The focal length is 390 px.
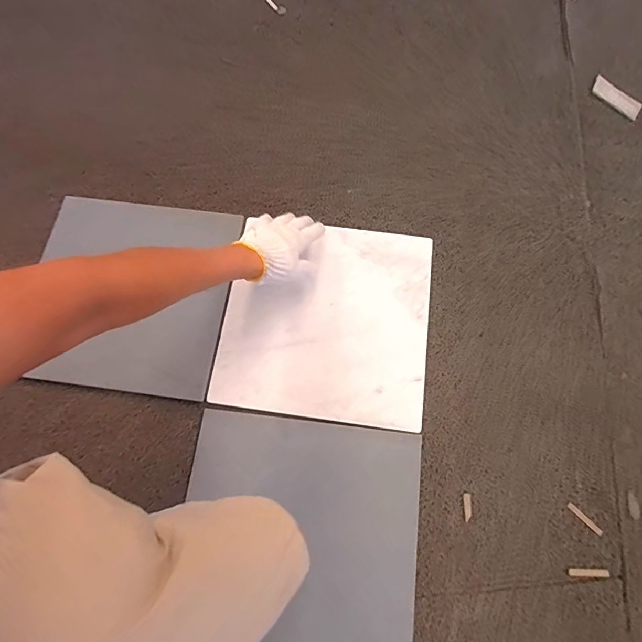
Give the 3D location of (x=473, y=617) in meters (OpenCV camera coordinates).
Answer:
(0.187, 0.364, 0.477)

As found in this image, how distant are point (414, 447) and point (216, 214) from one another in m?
0.48

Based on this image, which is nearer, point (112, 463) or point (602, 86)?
point (112, 463)

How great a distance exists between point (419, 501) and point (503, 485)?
0.12 metres

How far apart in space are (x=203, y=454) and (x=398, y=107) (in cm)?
68.9

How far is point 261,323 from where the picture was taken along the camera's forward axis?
0.59m

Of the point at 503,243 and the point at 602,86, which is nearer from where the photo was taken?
the point at 503,243

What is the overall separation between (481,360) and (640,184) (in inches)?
18.13

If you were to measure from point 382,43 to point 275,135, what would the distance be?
317 mm

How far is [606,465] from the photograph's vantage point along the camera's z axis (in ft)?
1.75

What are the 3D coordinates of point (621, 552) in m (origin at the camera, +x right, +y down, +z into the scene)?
(0.386, 0.297, 0.500)

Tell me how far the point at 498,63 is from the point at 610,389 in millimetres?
645

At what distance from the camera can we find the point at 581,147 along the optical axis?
705 millimetres

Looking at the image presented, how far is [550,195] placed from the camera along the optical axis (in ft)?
2.23

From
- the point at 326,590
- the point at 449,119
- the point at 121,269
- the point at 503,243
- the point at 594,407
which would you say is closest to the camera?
the point at 121,269

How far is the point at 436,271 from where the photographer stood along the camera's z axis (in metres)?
0.62

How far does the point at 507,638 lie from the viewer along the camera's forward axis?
47.1cm

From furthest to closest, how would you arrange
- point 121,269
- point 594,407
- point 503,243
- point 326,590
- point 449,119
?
point 449,119 → point 503,243 → point 594,407 → point 326,590 → point 121,269

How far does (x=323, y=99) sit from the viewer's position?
2.456ft

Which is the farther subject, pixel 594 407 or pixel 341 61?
pixel 341 61

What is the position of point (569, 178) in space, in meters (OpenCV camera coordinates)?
(0.439, -0.251, 0.686)

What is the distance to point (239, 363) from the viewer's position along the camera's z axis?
57.5 cm

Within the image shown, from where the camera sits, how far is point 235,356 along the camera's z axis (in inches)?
22.74
